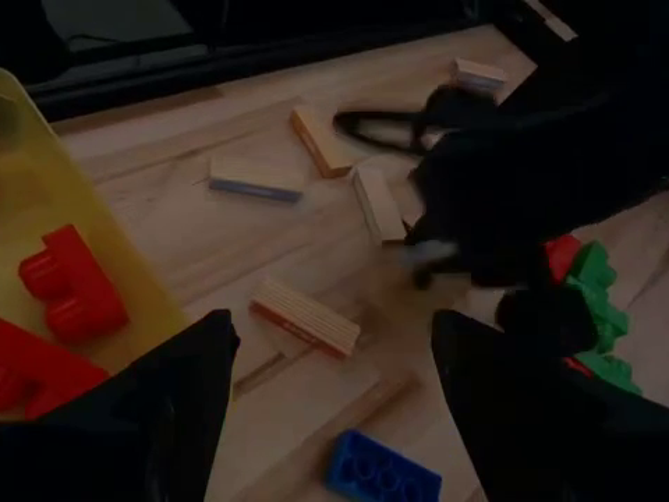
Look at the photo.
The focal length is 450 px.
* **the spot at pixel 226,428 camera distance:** 10.4 inches
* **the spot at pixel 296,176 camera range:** 14.6 inches
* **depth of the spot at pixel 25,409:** 8.6 inches
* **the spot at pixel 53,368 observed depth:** 8.5 inches
